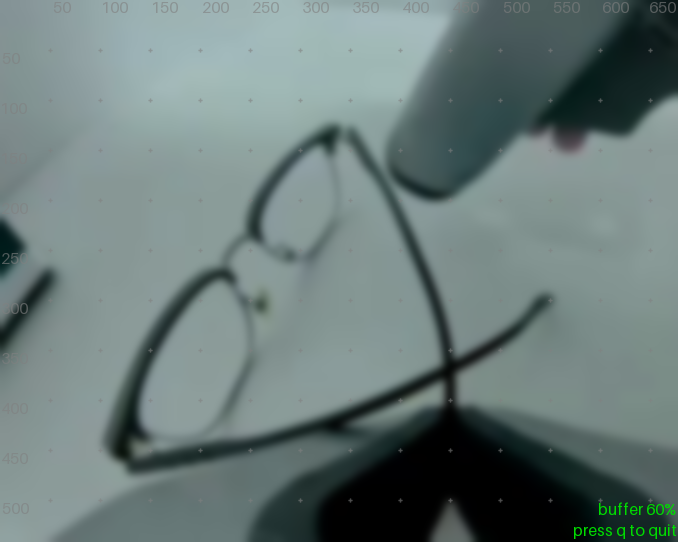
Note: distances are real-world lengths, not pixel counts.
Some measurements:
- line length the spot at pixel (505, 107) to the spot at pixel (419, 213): 4.4 in
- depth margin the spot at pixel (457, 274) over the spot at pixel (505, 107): 3.4 in
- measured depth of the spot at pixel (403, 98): 9.8 in
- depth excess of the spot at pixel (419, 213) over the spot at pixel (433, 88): 4.1 in
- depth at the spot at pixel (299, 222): 7.3 in
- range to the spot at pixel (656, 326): 4.4 in
